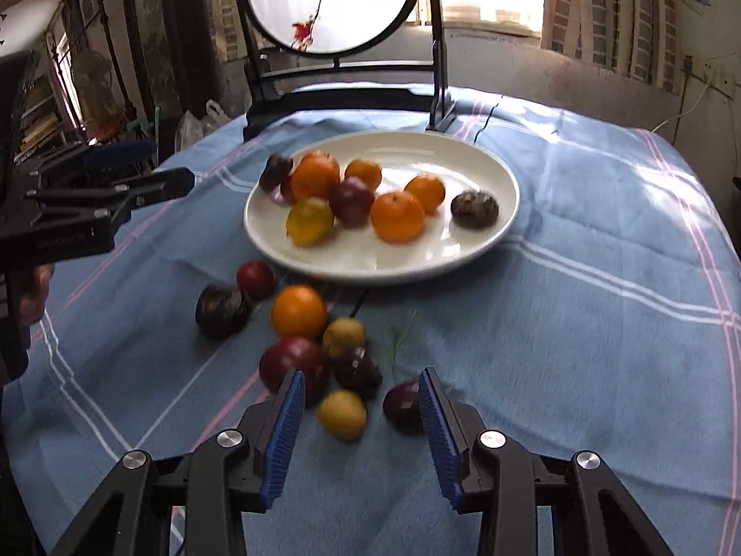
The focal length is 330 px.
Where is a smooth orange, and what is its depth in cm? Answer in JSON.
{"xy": [398, 216], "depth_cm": 25.4}
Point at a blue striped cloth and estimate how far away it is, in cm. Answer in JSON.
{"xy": [607, 330], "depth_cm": 19.2}
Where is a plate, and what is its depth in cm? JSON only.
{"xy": [359, 257], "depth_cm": 26.5}
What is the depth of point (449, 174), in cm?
33.5
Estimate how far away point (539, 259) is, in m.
0.248
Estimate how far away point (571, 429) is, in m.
0.153
